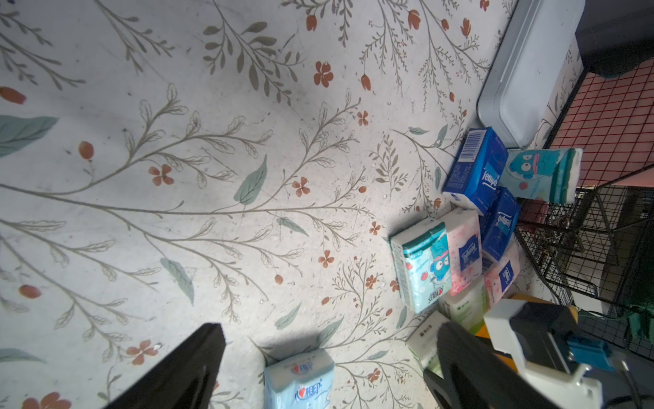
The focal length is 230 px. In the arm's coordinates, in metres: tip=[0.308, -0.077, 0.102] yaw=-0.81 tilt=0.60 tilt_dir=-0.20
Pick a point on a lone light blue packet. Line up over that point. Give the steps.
Lone light blue packet: pixel (298, 382)
Where the gripper would land: (268, 261)
Error right in the image ≈ 0.012 m
Error up in the image ≈ -0.080 m
Image right, in the arm's axes = (cos(yaw), sin(yaw)) = (cos(-0.81), sin(-0.81)) = (0.689, -0.724)
Image up, in the arm's axes = (-sin(yaw), cos(yaw)) = (0.724, 0.689)
Move = error right * image right + error up * image up = 0.012 * (0.689, -0.724) + (-0.080) * (0.724, 0.689) = (-0.050, -0.064) m
Target = tip + move = (0.308, -0.077) + (-0.050, -0.064) = (0.258, -0.141) m
Length of the move = sqrt((-0.050)^2 + (-0.064)^2) = 0.081 m
Lined up already (within 0.02 m)? 0.081 >= 0.02, so no
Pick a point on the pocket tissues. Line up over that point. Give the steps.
Pocket tissues: pixel (464, 248)
Where the gripper would land: (268, 261)
Error right in the image ≈ 0.196 m
Error up in the image ≈ -0.014 m, after correcting for the viewing angle (in raw pixels, the point is above the landing spot)
Image right, in the arm's axes = (cos(yaw), sin(yaw)) = (cos(-0.81), sin(-0.81)) = (0.689, -0.724)
Image up, in the arm's axes = (-sin(yaw), cos(yaw)) = (0.724, 0.689)
Move = error right * image right + error up * image up = 0.196 * (0.689, -0.724) + (-0.014) * (0.724, 0.689) = (0.125, -0.152) m
Target = tip + move = (0.308, -0.077) + (0.125, -0.152) = (0.433, -0.229) m
Length of the move = sqrt(0.125^2 + (-0.152)^2) = 0.197 m
Lined up already (within 0.02 m)? 0.197 >= 0.02, so no
